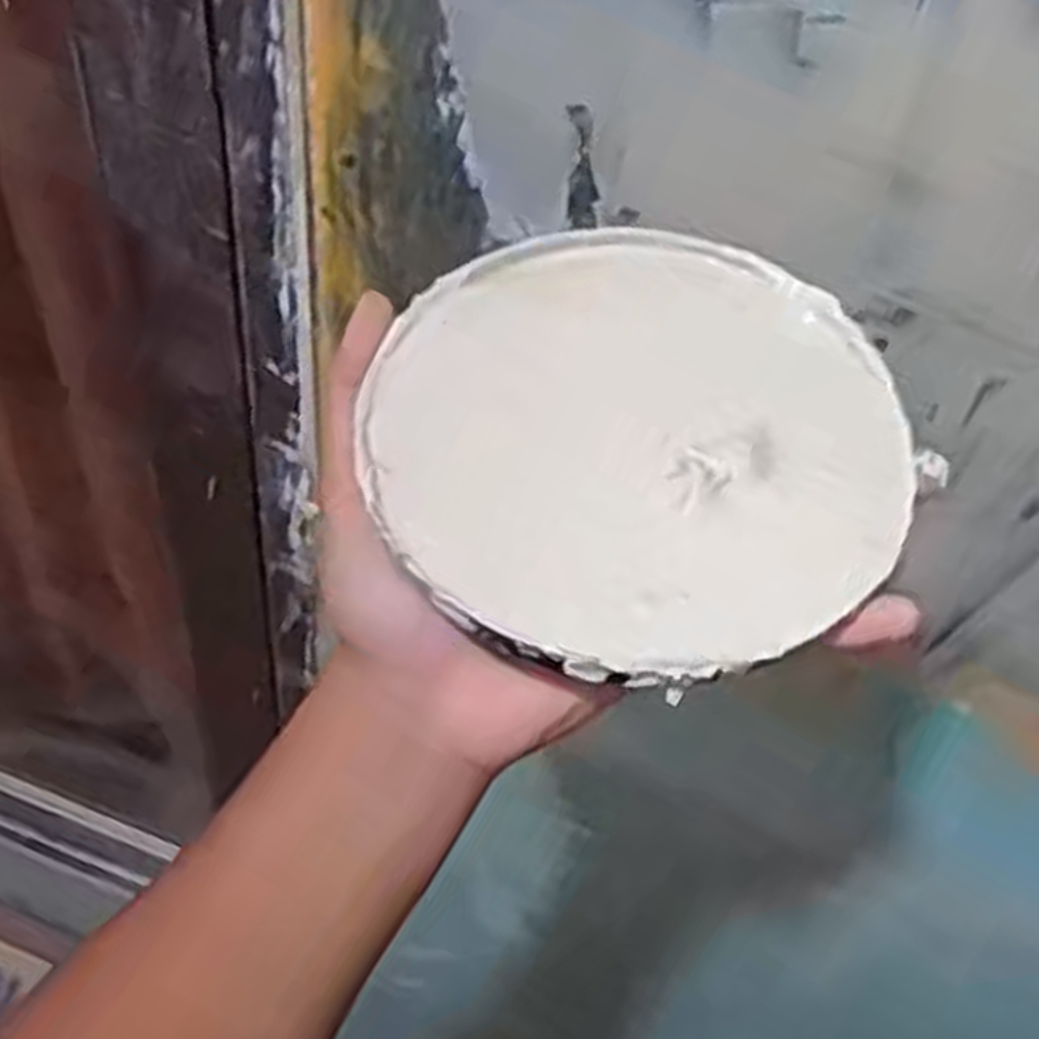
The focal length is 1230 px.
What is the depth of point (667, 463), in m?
0.332
